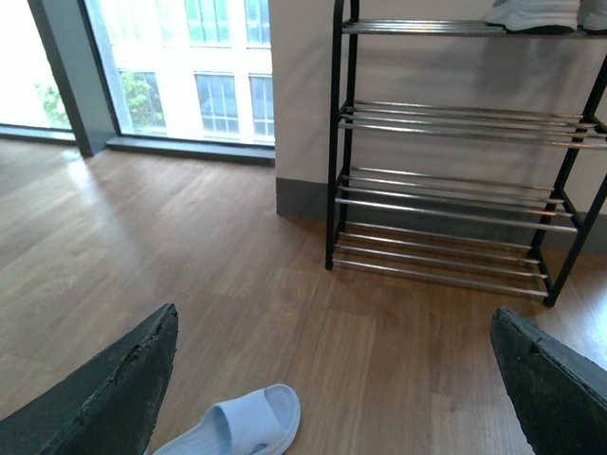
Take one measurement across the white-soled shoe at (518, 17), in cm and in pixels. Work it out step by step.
True span ≈ 12.9 cm
Opposite edges: (487, 17), (577, 17)
Span in pixels = 577 - 487 = 90 px
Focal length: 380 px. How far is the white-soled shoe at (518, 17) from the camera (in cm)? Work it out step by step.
Depth = focal length * true span / span in pixels = 380 * 12.9 / 90 = 54.5 cm
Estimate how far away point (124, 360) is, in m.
0.074
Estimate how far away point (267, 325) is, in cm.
75.9
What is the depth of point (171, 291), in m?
0.856
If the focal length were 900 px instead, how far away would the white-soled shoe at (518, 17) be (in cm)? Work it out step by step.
Depth = focal length * true span / span in pixels = 900 * 12.9 / 90 = 129.0 cm
